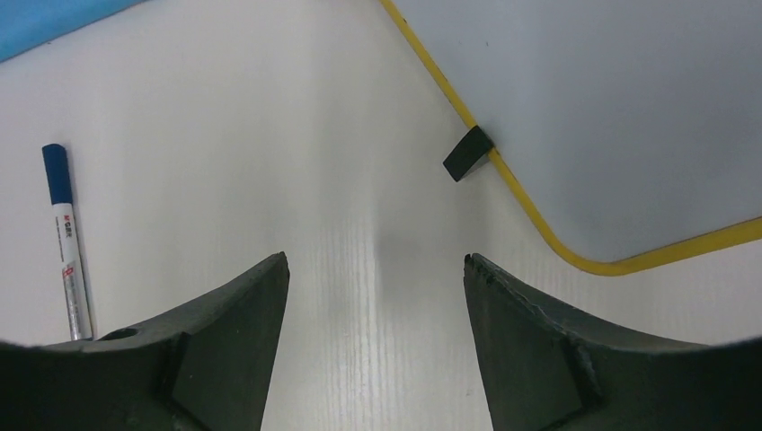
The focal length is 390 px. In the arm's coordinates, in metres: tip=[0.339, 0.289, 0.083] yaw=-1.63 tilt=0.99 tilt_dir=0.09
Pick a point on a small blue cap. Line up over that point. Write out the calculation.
Small blue cap: pixel (54, 152)
Going straight down, the gripper lands at: (403, 257)
Offset right in the image ≈ -0.239 m
Offset up in the image ≈ 0.069 m
Image right, in the arm's axes = (cos(yaw), sin(yaw)) = (cos(-1.63), sin(-1.63)) = (-0.059, -0.998)
Image up, in the arm's axes = (-sin(yaw), cos(yaw)) = (0.998, -0.059)
Move = offset right × image right + offset up × image up = -0.239 × (-0.059, -0.998) + 0.069 × (0.998, -0.059) = (0.083, 0.234) m
New position = tip + move = (0.339, 0.289) + (0.083, 0.234) = (0.422, 0.523) m
Length of the move = √(0.083² + 0.234²) = 0.248 m
Lined up before moving (within 0.02 m)? 0.248 ≥ 0.02, so no
